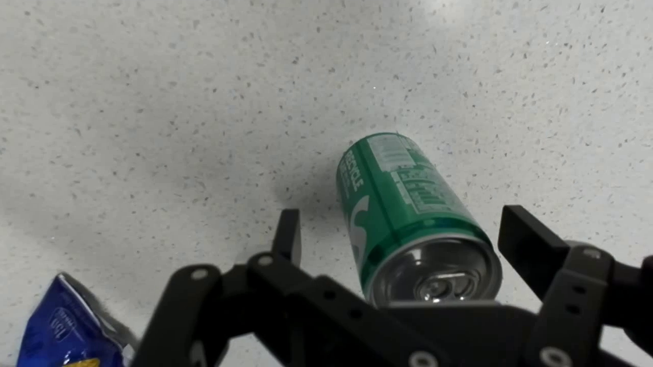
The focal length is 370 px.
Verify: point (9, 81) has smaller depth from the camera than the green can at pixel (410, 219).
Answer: no
